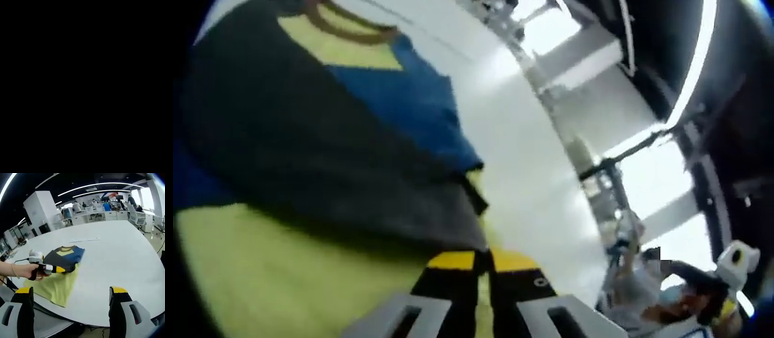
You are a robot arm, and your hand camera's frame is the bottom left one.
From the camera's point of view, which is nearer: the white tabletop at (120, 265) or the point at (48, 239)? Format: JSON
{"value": "white tabletop at (120, 265)"}

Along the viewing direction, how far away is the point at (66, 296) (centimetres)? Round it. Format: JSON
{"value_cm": 27}

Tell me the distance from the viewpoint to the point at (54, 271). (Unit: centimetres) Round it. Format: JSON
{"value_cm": 30}

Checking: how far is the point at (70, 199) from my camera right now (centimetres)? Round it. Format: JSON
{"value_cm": 498}

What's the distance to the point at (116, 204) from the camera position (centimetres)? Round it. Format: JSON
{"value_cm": 292}

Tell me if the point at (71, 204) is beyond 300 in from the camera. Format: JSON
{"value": false}

